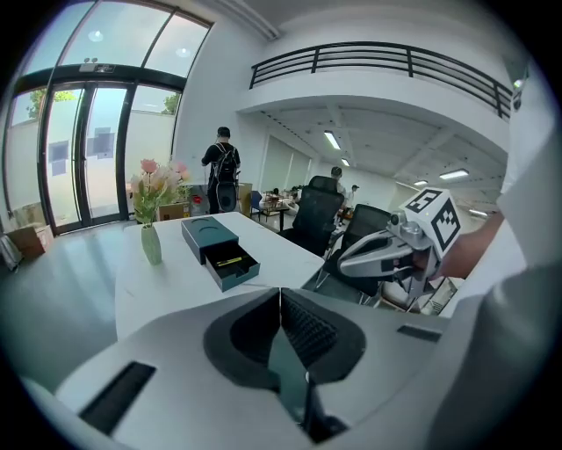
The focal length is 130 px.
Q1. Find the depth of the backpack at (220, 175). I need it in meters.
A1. 1.872 meters.

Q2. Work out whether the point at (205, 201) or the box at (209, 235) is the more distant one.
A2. The point at (205, 201).

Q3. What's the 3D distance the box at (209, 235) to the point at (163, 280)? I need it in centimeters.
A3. 21.6 centimeters.

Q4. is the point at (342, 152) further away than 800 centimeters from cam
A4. Nope.

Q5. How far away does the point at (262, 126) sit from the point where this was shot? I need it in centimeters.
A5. 315.6 centimeters.

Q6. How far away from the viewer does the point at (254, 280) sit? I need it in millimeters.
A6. 389 millimeters.

